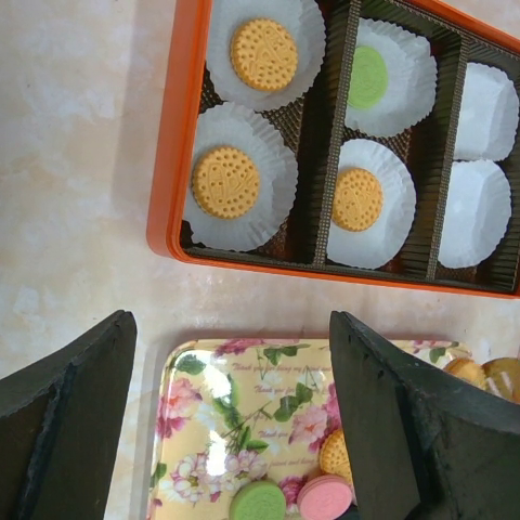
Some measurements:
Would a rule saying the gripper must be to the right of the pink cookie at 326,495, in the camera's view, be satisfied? No
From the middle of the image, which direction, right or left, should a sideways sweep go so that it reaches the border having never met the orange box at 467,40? Left
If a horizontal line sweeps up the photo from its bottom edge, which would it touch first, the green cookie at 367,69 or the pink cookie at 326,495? The pink cookie
